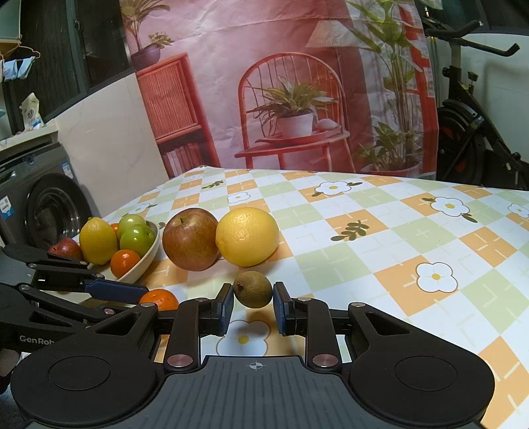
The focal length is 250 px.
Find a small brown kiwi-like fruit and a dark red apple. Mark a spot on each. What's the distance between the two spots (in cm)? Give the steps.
Small brown kiwi-like fruit: pixel (252, 288), depth ≈ 14.5 cm
Dark red apple: pixel (188, 240), depth ≈ 22.5 cm
Difference across the image ≈ 6.5 cm
Depth difference = 22.5 − 14.5 = 8.0 cm
Straight-line distance = √(difference across the image² + depth difference²) = √(6.5² + 8.0²) = 10.3 cm
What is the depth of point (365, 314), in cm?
8.1
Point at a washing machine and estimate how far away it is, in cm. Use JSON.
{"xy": [45, 207], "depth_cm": 91.1}
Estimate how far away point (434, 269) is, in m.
0.17
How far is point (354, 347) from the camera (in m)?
0.07
